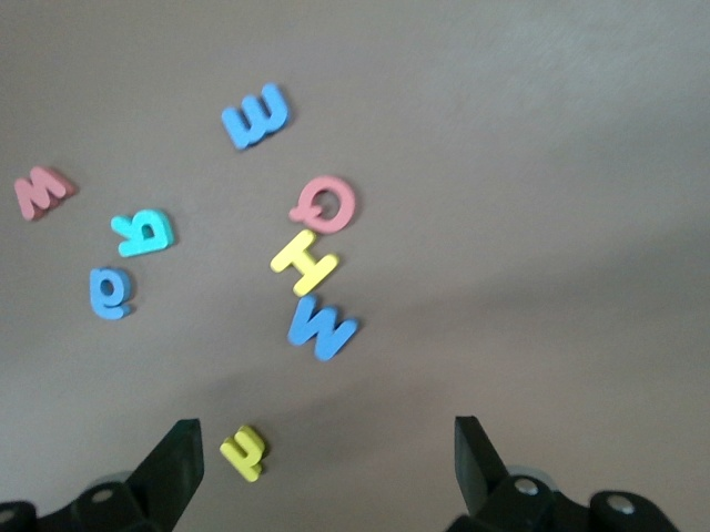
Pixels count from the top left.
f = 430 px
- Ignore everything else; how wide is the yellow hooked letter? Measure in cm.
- 2.6cm.
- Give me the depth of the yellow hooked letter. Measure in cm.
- 28.7cm.
